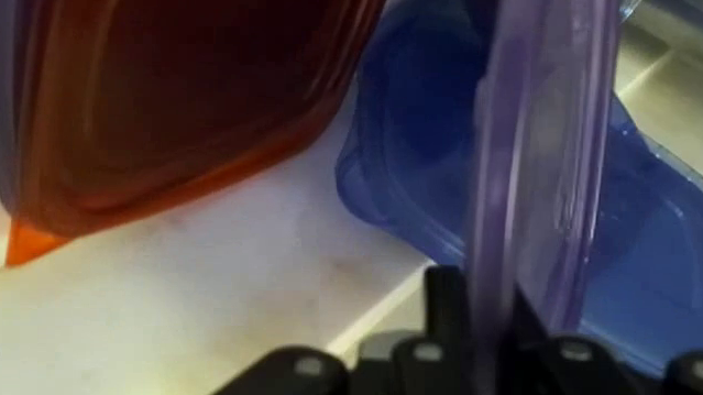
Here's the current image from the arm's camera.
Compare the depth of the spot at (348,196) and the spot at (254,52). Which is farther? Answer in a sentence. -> Of the spot at (348,196) and the spot at (254,52), the more distant from the viewpoint is the spot at (348,196).
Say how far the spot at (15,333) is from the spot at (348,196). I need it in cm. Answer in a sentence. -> Measured point to point, the spot at (15,333) and the spot at (348,196) are 15.7 cm apart.
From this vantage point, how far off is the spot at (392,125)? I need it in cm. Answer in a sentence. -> The spot at (392,125) sits 36.4 cm from the camera.
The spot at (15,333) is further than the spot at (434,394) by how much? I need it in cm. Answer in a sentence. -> Relative to the spot at (434,394), the spot at (15,333) is further back by 17.1 cm.
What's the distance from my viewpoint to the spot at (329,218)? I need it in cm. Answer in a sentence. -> In this image, the depth of the spot at (329,218) is roughly 37.5 cm.
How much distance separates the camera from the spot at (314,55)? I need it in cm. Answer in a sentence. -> Relative to the camera, the spot at (314,55) sits at a depth of 34.3 cm.
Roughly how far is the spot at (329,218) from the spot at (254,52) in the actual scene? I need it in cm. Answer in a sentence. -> Measured in 3D, the distance from the spot at (329,218) to the spot at (254,52) is 9.6 cm.
